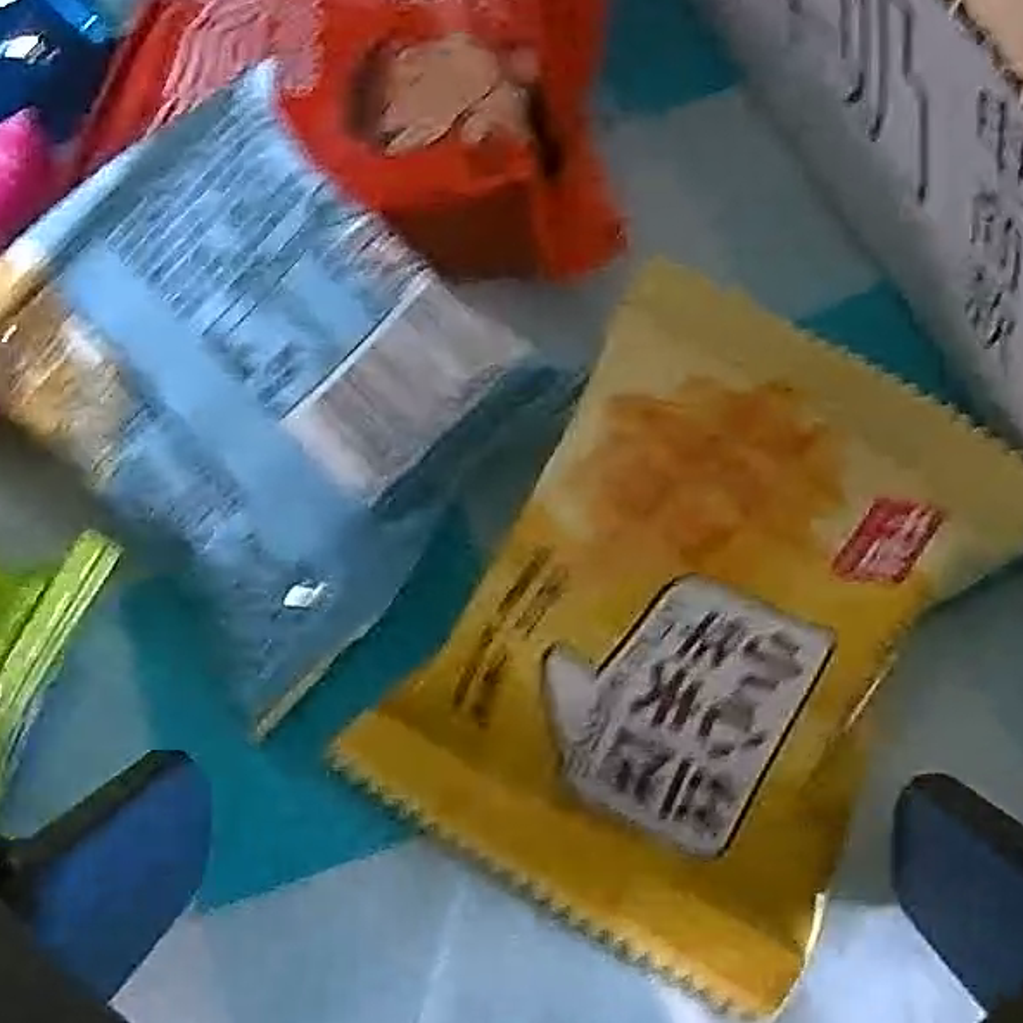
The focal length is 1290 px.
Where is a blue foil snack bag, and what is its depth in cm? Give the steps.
Location: (258, 375)
Edge pixels: (112, 512), (400, 240)
Size in the image = √((400 − 112)² + (512 − 240)²) = 396 px
Physical size ≈ 5.7 cm
Distance from the camera = focal length × physical size ÷ size in the image = 1290 × 5.7 ÷ 396 = 18.6 cm
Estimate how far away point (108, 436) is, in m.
0.179
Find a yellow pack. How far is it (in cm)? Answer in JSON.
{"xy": [633, 726], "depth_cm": 15.6}
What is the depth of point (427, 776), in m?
0.165
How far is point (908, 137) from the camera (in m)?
0.164
